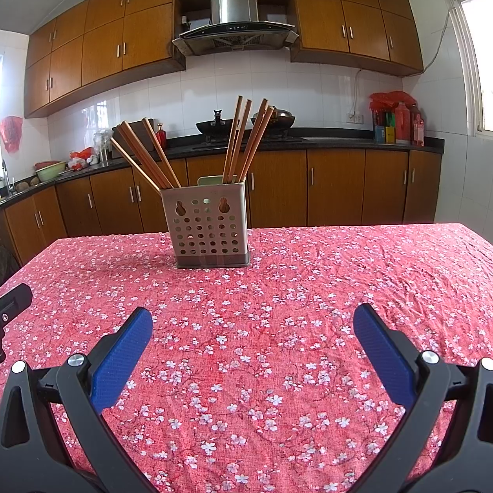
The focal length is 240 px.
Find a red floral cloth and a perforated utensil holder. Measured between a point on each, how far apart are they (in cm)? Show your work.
Red floral cloth: at (254, 387), depth ≈ 20.0 cm
Perforated utensil holder: at (207, 222), depth ≈ 37.5 cm
Difference in the image plane ≈ 18.3 cm
Depth difference = 37.5 − 20.0 = 17.5 cm
Total distance = √(difference in the image plane² + depth difference²) = √(18.3² + 17.5²) = 25.3 cm
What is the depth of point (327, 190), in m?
1.533
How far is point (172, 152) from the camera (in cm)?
147.7
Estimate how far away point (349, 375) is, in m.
0.200
